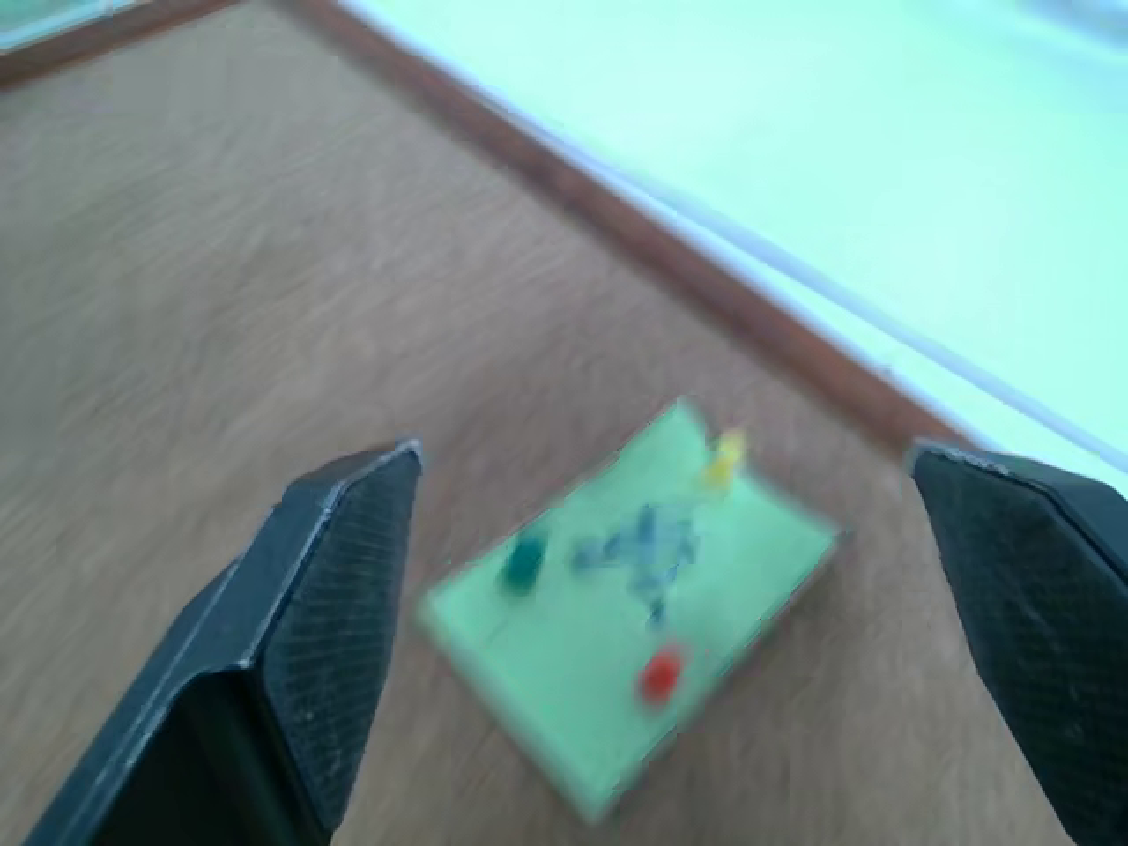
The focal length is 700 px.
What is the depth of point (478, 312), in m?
0.19
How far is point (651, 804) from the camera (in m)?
0.13
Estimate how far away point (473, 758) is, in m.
0.13
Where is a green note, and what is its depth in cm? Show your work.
Location: (554, 656)
Edge pixels: (500, 721), (710, 490)
Size in pixels = sqrt((710 - 500)^2 + (721 - 490)^2) = 312 px
Physical size: about 6.9 cm
Depth = focal length * physical size / size in pixels = 700 * 6.9 / 312 = 15.5 cm
